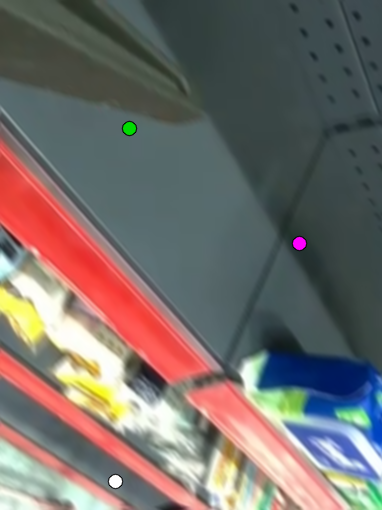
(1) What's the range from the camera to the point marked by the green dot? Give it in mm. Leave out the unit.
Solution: 326
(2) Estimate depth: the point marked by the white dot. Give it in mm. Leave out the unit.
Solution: 1332
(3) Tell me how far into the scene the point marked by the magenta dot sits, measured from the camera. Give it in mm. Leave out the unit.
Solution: 502
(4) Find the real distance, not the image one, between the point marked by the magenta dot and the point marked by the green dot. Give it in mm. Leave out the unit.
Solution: 239
